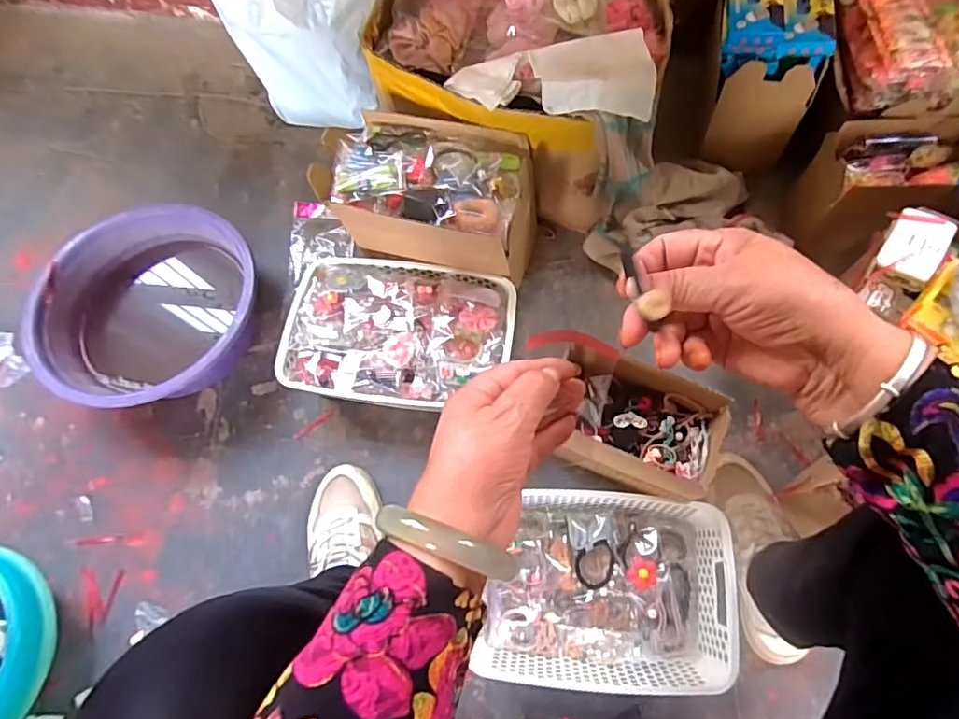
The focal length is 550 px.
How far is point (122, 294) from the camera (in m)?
0.723
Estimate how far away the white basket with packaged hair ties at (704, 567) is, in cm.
65.8
